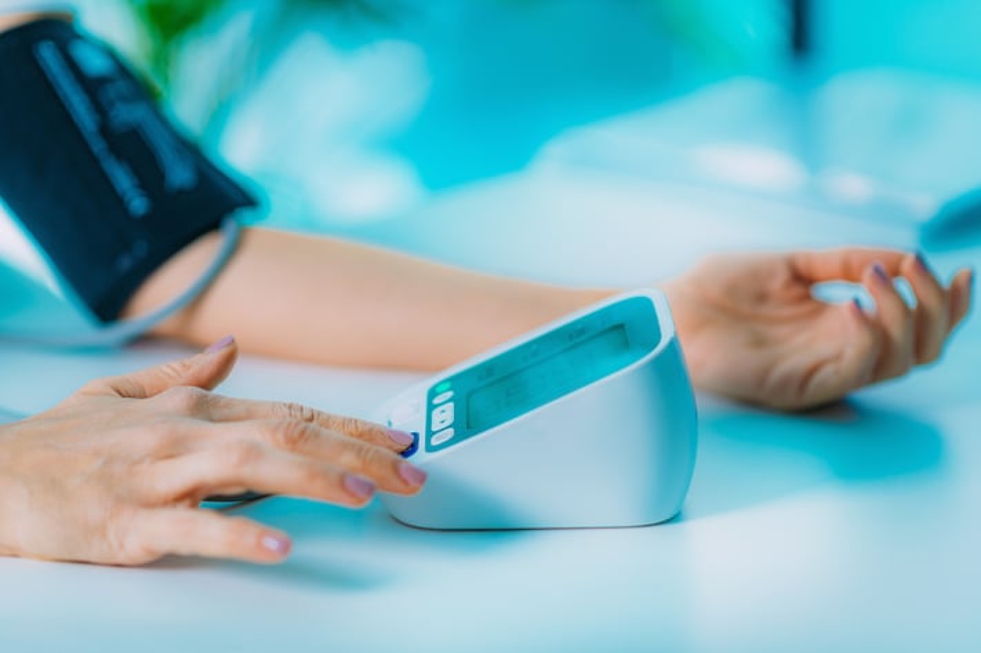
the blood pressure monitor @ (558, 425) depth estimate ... 611 mm
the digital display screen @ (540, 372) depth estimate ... 644 mm
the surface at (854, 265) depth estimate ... 782 mm
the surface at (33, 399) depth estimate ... 768 mm
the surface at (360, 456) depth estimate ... 602 mm
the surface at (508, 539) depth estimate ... 631 mm
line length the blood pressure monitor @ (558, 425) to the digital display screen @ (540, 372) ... 38 mm
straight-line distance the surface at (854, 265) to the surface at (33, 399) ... 371 mm
